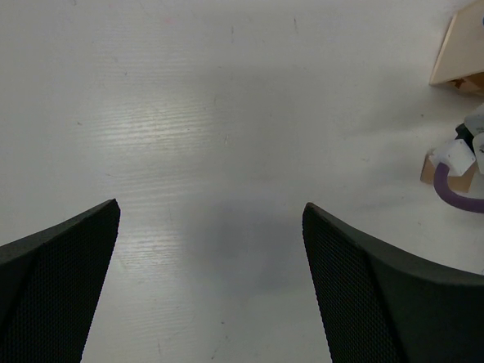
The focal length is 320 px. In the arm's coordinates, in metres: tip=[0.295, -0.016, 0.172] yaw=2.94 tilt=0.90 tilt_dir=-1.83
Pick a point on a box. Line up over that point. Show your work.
Box: pixel (461, 48)
Going straight down, the gripper lands at: (205, 189)
Gap right in the image ≈ 0.244 m
Gap up in the image ≈ 0.137 m
Image right, in the arm's axes = (cos(yaw), sin(yaw)) = (cos(2.94), sin(2.94)) = (-0.980, 0.200)
Image up, in the arm's axes = (-sin(yaw), cos(yaw)) = (-0.200, -0.980)
Move = gap right × image right + gap up × image up = 0.244 × (-0.980, 0.200) + 0.137 × (-0.200, -0.980) = (-0.267, -0.085) m
Target = tip + move = (0.295, -0.016) + (-0.267, -0.085) = (0.028, -0.101) m
Length of the move = √((-0.267)² + (-0.085)²) = 0.280 m
Already lined up (within 0.02 m)? 0.280 ≥ 0.02, so no
